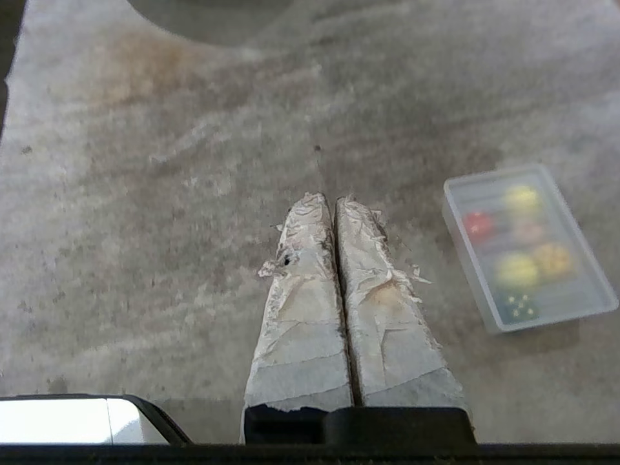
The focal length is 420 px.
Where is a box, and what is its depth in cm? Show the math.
Location: (465, 258)
Opposite edges: (495, 170), (556, 323)
Span in pixels = sqrt((556 - 495)**2 + (323 - 170)**2) = 165 px
Actual span ~ 27.3 cm
Distance = focal length * actual span / span in pixels = 420 * 27.3 / 165 = 69.5 cm
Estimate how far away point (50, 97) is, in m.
1.026
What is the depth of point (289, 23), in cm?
106.5
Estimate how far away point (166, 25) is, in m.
1.110
